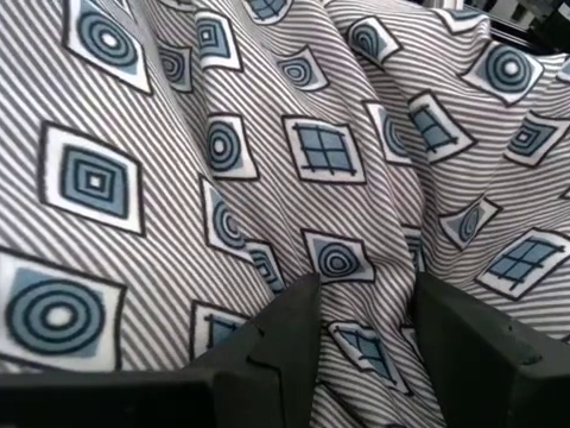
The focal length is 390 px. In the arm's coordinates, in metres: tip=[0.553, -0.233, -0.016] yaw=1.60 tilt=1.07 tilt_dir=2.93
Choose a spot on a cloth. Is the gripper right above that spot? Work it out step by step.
Cloth: at (365, 268)
Where the gripper would land: (366, 284)
Gap right in the picture ≈ -0.005 m
Gap up in the picture ≈ 0.000 m
Picture right, in the arm's axes = (cos(yaw), sin(yaw)) = (cos(1.60), sin(1.60)) = (-0.029, 1.000)
Picture up, in the arm's axes = (-sin(yaw), cos(yaw)) = (-1.000, -0.029)
Move = gap right × picture right + gap up × picture up = -0.005 × (-0.029, 1.000) + 0.000 × (-1.000, -0.029) = (0.000, -0.005) m
Goal = tip + move = (0.553, -0.233) + (0.000, -0.005) = (0.553, -0.238) m
Length of the move = √(0.000² + (-0.005)²) = 0.005 m
Lined up (within 0.02 m)? 0.005 < 0.02, so yes
